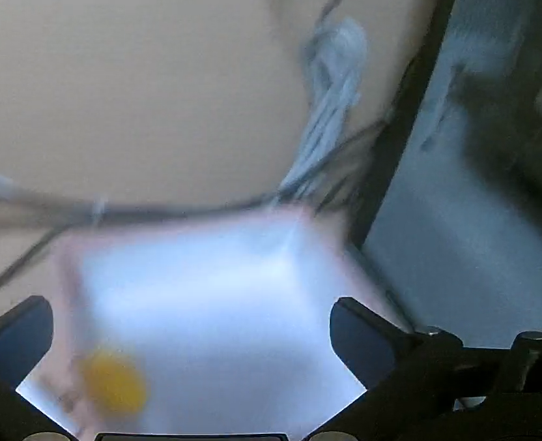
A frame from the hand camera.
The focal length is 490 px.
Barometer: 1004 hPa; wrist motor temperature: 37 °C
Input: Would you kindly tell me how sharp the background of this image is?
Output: Very blurry and out of focus.
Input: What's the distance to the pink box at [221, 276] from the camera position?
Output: Maybe 383 millimetres.
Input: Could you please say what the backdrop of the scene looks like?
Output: The backdrop is a plain beige surface with cables running across it.
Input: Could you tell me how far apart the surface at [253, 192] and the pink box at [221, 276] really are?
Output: About 99 millimetres, straight-line.
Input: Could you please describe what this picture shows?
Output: A blurry view past dark gripper fingers shows a pale, pink-edged box-like object with a yellow item at its left, dark cables and a bundled pale cord behind it, and a grey panel with a dark edge on the right.
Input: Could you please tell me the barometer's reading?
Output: The barometer reads 1004 hPa.
